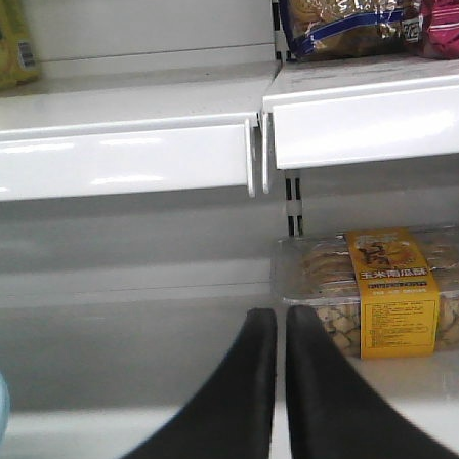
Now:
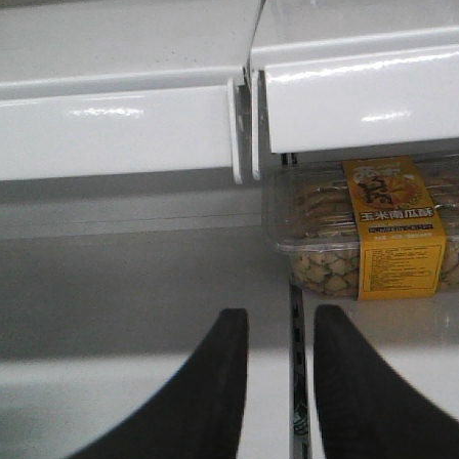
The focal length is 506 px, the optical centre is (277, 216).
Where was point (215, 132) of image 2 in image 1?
[234, 159]
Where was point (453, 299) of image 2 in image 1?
[452, 358]
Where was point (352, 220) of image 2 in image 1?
[353, 278]
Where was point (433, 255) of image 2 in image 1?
[429, 310]
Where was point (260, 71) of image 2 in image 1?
[269, 113]
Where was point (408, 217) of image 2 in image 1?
[404, 275]
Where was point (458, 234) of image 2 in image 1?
[450, 289]
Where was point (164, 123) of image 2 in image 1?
[196, 152]
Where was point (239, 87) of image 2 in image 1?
[253, 128]
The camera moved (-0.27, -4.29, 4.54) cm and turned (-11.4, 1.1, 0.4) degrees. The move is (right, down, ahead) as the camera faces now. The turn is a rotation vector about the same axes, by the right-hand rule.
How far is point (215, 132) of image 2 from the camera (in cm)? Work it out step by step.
Same point in image 1: (234, 159)
Lens distortion: small
Corrected for the turn = (234, 159) rotated by (11.4, -1.1, -0.4) degrees = (221, 53)
Parallax in y = 53 − 132 = -79 px
Pixels from centre = 53 − 216 = -163 px
Depth = (focal length × move down − pixels from centre × move ahead) / parallax = (506 × (-4.29) − (-163) × 4.54) / (-79) = (-2170.74 − (-740.02)) / (-79) = -1430.72 / (-79) = 18.1 cm
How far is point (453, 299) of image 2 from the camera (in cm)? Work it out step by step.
Same point in image 1: (452, 358)
Lens distortion: small
Corrected for the turn = (452, 358) rotated by (11.4, -1.1, -0.4) degrees = (436, 252)
Parallax in y = 252 − 299 = -47 px
Pixels from centre = 252 − 216 = 36 px
Depth = (focal length × move down − pixels from centre × move ahead) / parallax = (506 × (-4.29) − 36 × 4.54) / (-47) = (-2170.74 − 163.44) / (-47) = -2334.18 / (-47) = 49.7 cm
